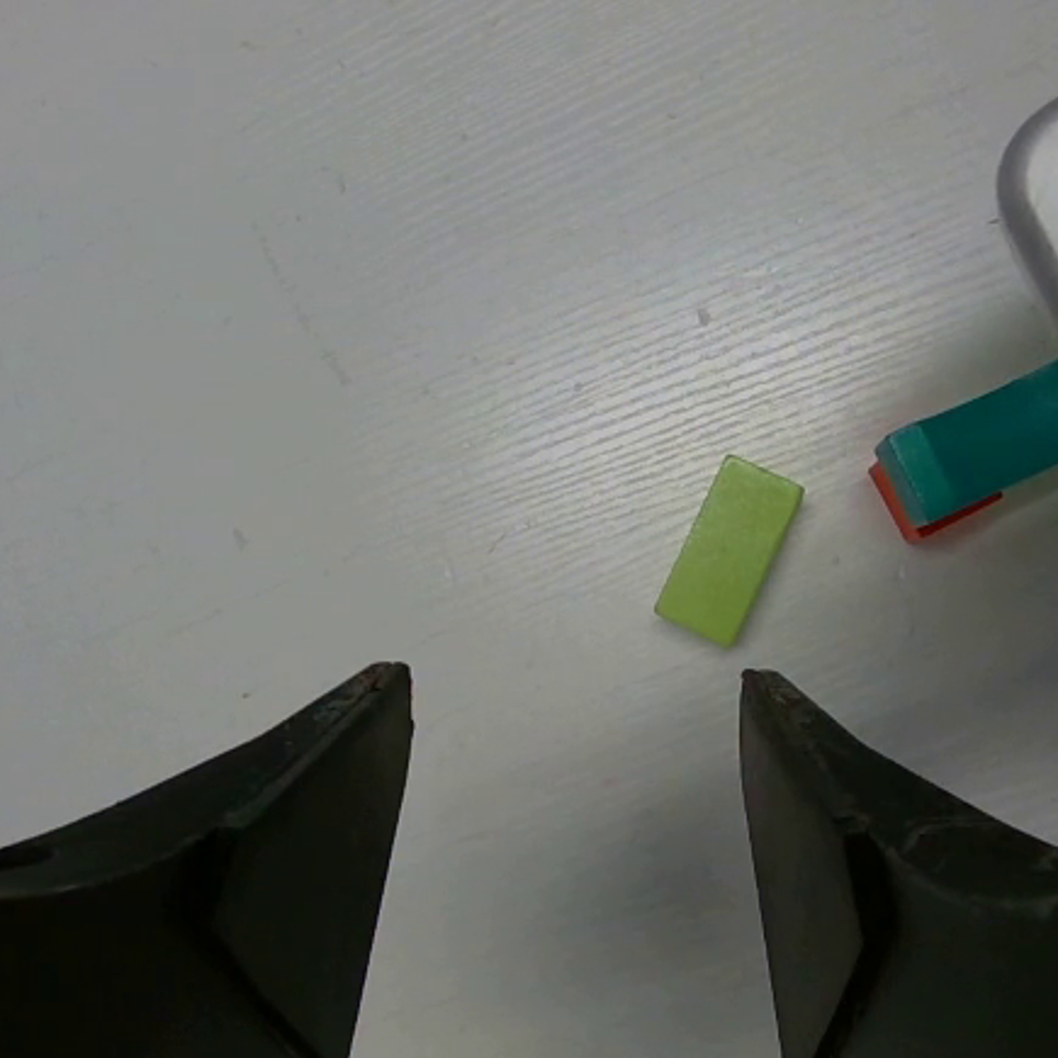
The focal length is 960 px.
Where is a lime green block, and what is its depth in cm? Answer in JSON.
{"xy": [750, 507], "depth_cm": 26.8}
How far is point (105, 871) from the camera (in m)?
0.071
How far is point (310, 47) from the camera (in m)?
0.311
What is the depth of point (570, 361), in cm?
29.9
